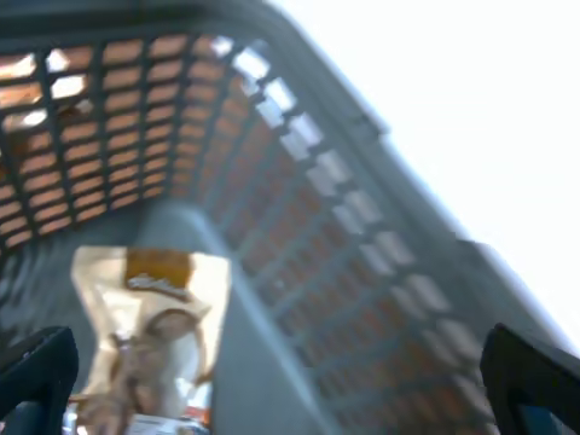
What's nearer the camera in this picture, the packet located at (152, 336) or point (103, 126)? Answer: point (103, 126)
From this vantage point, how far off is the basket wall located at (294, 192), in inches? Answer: 13
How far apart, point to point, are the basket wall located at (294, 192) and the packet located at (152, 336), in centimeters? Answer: 18
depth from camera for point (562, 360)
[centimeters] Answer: 7
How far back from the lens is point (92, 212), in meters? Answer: 0.36
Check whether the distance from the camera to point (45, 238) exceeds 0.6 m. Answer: no
